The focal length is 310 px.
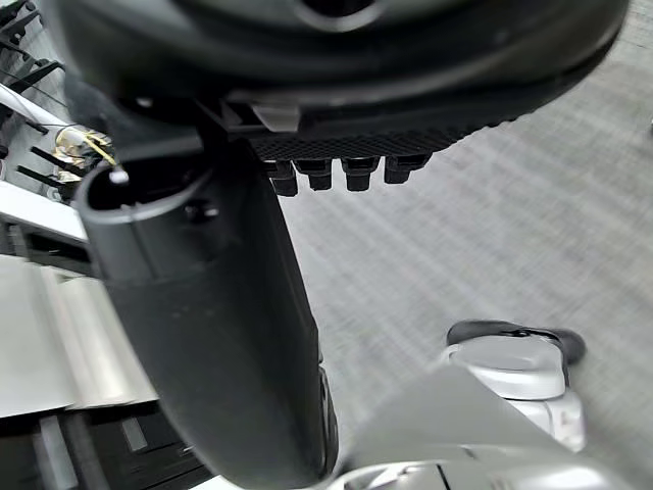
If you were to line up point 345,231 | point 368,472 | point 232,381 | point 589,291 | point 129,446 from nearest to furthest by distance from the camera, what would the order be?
point 232,381
point 368,472
point 129,446
point 589,291
point 345,231

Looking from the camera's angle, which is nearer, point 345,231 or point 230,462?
point 230,462

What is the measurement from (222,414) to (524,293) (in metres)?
0.649

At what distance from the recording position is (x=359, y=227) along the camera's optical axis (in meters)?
0.734

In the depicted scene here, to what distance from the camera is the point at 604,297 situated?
0.538 metres

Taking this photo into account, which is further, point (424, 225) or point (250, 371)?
point (424, 225)

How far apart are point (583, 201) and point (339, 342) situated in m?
0.563

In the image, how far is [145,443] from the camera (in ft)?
1.451

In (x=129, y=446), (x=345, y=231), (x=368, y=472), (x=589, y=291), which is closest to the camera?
(x=368, y=472)

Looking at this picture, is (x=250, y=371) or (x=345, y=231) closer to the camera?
(x=250, y=371)

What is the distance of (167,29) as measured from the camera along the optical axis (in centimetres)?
3.8

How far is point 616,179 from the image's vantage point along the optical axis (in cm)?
58.7

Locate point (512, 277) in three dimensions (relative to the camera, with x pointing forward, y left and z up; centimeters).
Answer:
(59.8, -35.0, -5.3)

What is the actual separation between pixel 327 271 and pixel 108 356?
17.19 inches

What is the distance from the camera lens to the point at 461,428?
5.06 inches

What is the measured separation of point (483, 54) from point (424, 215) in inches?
26.63

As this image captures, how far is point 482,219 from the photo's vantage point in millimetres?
649

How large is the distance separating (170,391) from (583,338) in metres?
0.672

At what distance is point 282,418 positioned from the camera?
0.228 ft

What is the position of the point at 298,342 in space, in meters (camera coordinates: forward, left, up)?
(0.072, 0.008, -0.022)

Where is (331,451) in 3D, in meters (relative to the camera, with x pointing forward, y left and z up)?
(0.088, 0.001, -0.058)

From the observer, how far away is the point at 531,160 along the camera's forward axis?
0.653m
